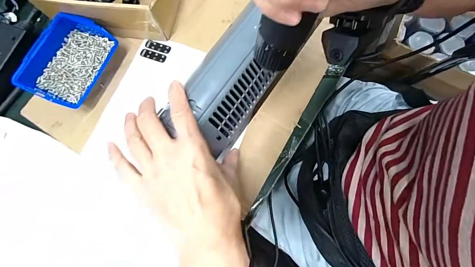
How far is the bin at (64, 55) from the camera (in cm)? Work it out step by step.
Opposite edges: (91, 19), (42, 98)
Actual size ≈ 12.3 cm
Apparent size = sqrt((91 - 42)^2 + (98 - 19)^2) = 93 px
Focal length ≈ 260 px
Distance from the camera = focal length * actual size / apparent size = 260 * 12.3 / 93 = 34.4 cm
